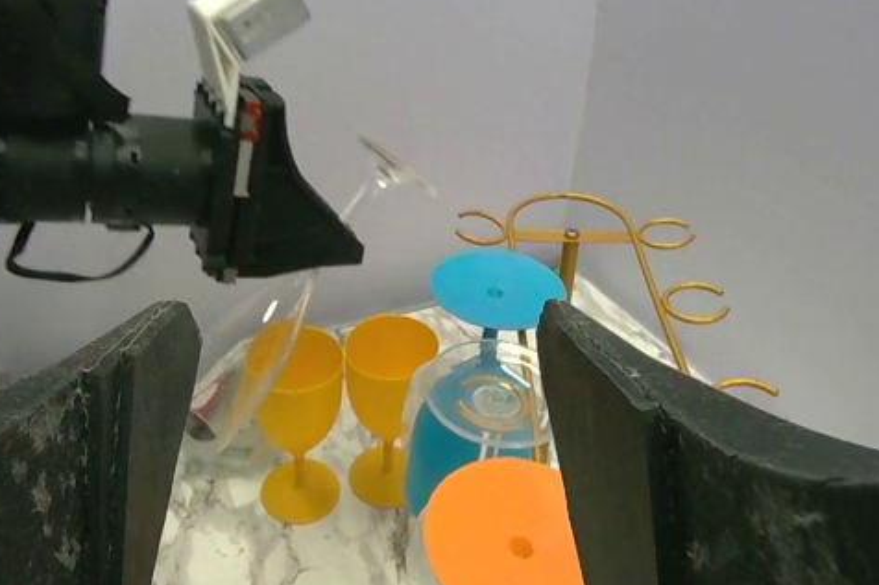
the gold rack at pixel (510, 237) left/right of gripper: right
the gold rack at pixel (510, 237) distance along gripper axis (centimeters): 20.6
